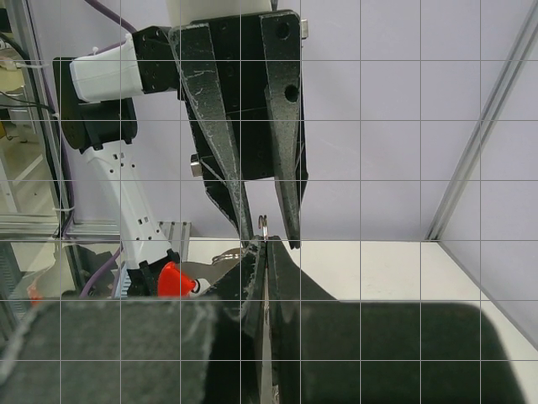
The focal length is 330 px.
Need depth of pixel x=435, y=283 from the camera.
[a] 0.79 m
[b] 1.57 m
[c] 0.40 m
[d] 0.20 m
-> a
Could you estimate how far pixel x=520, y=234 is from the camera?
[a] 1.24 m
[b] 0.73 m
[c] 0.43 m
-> b
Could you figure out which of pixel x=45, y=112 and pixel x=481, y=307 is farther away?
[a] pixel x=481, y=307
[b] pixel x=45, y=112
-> a
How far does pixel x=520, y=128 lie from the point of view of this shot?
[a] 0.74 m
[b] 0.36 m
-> a
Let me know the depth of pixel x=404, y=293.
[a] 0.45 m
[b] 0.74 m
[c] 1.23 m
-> b
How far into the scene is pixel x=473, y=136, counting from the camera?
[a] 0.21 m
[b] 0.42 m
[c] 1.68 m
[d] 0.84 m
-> d
